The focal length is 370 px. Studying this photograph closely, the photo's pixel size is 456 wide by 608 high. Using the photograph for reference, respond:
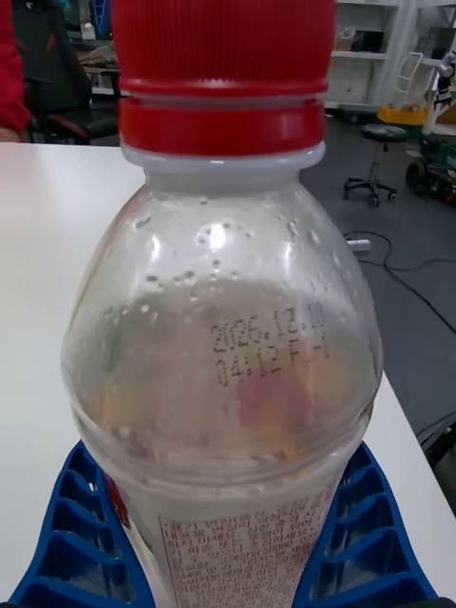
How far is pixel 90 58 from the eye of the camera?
2722 mm

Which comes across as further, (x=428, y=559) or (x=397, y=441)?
(x=397, y=441)

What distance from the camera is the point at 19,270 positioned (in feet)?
1.21

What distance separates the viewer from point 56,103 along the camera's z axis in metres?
2.00

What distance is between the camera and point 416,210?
2.77 metres

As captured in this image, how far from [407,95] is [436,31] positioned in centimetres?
58.6

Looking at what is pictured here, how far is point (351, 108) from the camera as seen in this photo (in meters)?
4.64

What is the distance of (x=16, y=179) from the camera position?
577mm

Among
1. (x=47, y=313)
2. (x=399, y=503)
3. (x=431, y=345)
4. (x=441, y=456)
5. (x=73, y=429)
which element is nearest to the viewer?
(x=399, y=503)

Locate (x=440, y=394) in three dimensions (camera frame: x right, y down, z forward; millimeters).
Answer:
(790, 328, 1370)

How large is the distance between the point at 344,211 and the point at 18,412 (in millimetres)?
2815

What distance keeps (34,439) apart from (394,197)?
10.675 ft

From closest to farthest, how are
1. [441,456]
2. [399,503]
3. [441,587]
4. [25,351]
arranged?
[441,587]
[399,503]
[25,351]
[441,456]

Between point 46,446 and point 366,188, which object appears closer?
point 46,446

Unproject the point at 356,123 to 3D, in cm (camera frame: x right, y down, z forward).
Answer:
(169.1, -236.9, 482.3)

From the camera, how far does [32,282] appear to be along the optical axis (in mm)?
355

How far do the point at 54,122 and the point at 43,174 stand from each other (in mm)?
1751

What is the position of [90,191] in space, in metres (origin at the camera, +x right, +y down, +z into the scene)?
(-0.201, -0.169, 0.549)

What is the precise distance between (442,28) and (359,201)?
202.9cm

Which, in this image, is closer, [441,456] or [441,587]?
[441,587]

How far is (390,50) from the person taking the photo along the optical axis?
155.51 inches

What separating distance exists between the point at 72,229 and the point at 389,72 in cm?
481.4

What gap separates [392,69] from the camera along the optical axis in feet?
13.17
